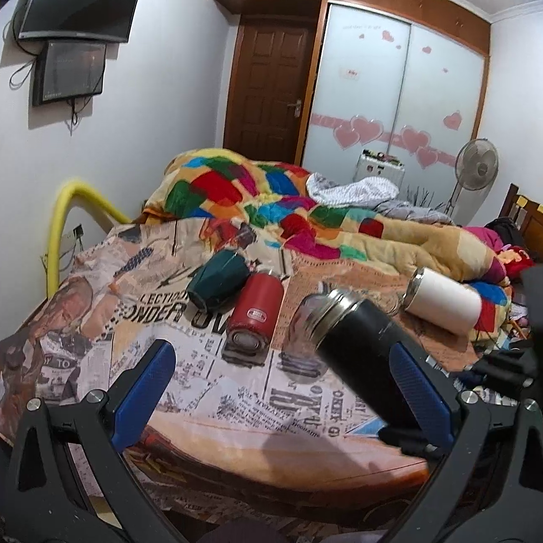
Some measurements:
the red flask physical width: 5.6 cm.
the patchwork blanket near <209, 183> distance from viewpoint: 76.2 cm.
